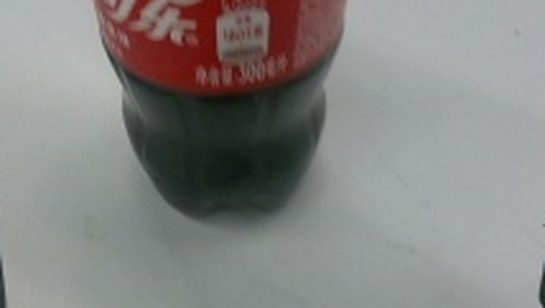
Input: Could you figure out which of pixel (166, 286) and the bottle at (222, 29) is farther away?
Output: pixel (166, 286)
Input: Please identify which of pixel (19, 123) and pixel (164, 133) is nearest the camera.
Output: pixel (164, 133)
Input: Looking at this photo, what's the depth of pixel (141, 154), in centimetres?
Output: about 15.8 centimeters
